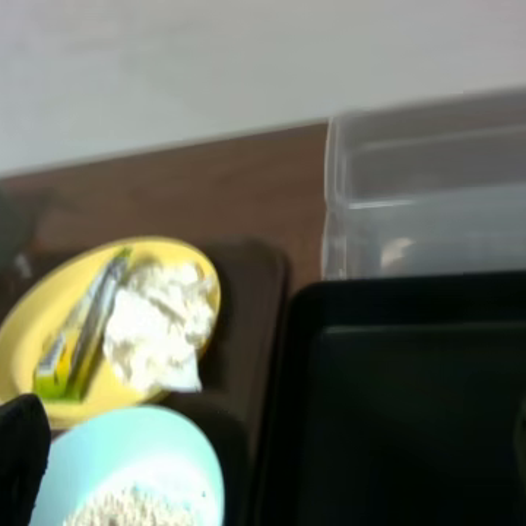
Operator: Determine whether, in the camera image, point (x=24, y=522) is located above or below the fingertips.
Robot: Point (x=24, y=522) appears below the fingertips in the camera image.
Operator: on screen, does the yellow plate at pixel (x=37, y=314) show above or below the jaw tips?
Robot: In the picture, the yellow plate at pixel (x=37, y=314) is above the jaw tips.
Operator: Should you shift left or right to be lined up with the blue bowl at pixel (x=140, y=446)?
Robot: Left for the blue bowl at pixel (x=140, y=446).
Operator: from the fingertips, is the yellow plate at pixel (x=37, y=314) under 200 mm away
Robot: Nope.
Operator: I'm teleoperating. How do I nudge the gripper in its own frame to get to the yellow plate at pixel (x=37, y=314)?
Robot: Move 203 mm to the left, 139 mm down and 276 mm forward.
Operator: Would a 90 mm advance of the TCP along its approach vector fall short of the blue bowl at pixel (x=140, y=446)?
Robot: Yep.
